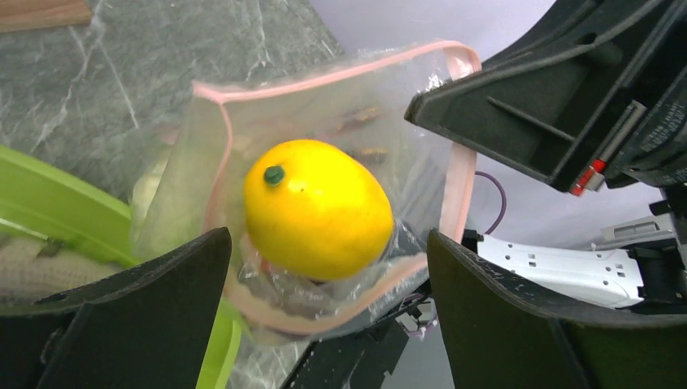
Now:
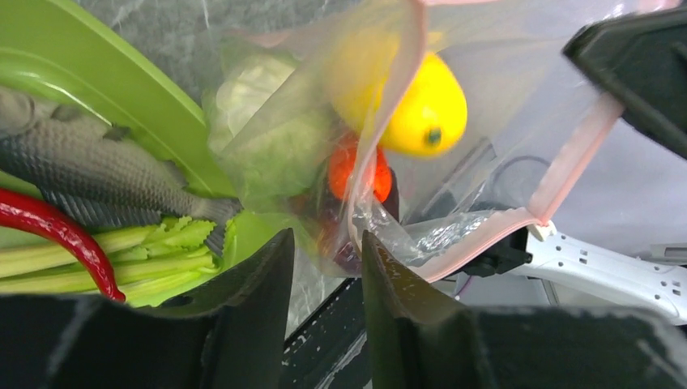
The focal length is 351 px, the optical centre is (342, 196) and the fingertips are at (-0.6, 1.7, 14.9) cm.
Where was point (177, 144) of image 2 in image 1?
[119, 242]
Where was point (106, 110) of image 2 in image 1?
[40, 226]
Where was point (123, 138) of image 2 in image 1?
[59, 252]
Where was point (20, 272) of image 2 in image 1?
out of view
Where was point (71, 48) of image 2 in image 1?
out of view
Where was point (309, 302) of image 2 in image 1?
[283, 364]
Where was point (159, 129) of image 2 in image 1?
[97, 232]
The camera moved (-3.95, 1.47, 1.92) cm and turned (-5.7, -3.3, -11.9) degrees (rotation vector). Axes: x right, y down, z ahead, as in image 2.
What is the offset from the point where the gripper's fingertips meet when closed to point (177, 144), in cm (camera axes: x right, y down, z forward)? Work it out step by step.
In image 1: (119, 242)
Lens distortion: small, but the shift is too small to rely on once the turn is undone
Estimated depth ≈ 29.1 cm
Right of the camera = (x - centre x) * depth / focal length = (177 - 342) * 29.1 / 351 = -13.7 cm
Down from the camera = (y - centre y) * depth / focal length = (144 - 196) * 29.1 / 351 = -4.3 cm
From the fingertips = (right, down, depth) - fingertips = (-13.7, -4.3, 29.1) - (-0.6, 1.7, 14.9) = (-13.1, -6.0, 14.2) cm
Between the fingers? no
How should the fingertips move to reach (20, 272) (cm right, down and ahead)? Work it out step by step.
In image 1: out of view, so can't triangulate
Estimated depth ≈ 22.3 cm
Right of the camera ≈ -20.8 cm
Down from the camera ≈ 4.9 cm
From the fingertips = (right, down, depth) - fingertips = (-20.8, 4.9, 22.3) - (-0.6, 1.7, 14.9) = (-20.2, 3.2, 7.4) cm
Between the fingers? no
